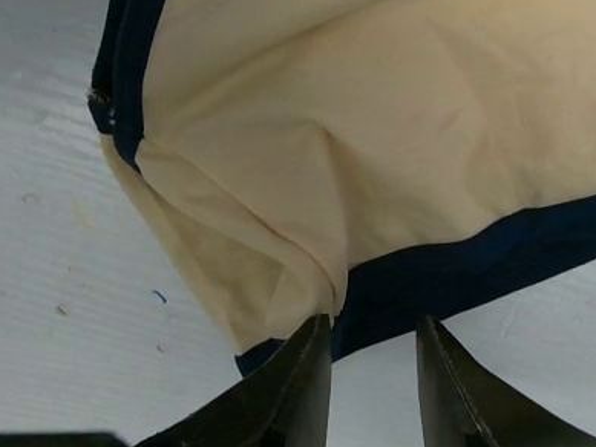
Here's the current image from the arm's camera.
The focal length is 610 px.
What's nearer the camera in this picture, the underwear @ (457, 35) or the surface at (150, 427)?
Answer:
the underwear @ (457, 35)
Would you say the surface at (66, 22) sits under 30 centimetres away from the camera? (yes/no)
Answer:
yes
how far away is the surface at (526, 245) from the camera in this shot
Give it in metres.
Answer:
0.165 metres
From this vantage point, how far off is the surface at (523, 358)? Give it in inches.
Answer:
7.4 inches
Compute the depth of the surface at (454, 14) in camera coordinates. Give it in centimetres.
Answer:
14.6 centimetres
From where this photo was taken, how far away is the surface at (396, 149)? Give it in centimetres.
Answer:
15.5 centimetres
